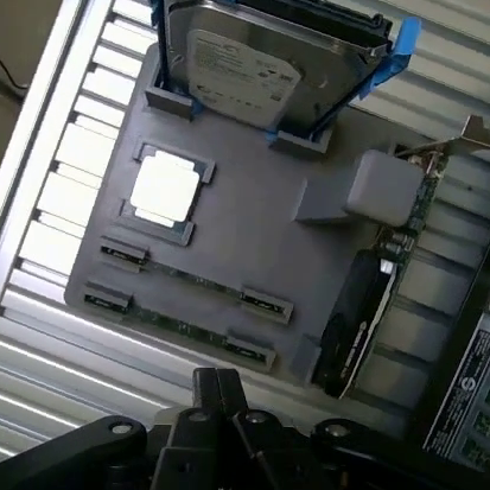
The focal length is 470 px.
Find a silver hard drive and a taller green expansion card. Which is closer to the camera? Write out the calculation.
Silver hard drive: at (256, 67), depth ≈ 23.9 cm
Taller green expansion card: at (369, 304), depth ≈ 27.3 cm
Depths: 23.9 < 27.3
Closer: silver hard drive
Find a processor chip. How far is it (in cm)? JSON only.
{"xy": [165, 189], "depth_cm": 33.3}
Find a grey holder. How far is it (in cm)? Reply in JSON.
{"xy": [274, 233], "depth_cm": 34.5}
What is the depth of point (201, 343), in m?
0.355
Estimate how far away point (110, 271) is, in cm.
35.0
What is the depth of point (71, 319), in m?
0.363
